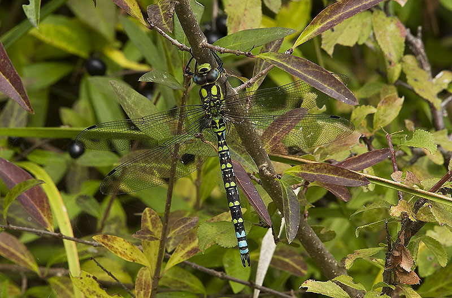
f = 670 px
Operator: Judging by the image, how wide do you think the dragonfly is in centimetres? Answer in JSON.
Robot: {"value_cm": 11}
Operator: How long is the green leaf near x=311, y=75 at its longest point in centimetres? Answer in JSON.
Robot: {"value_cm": 3}
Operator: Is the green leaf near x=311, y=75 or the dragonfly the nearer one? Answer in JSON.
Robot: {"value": "green leaf"}
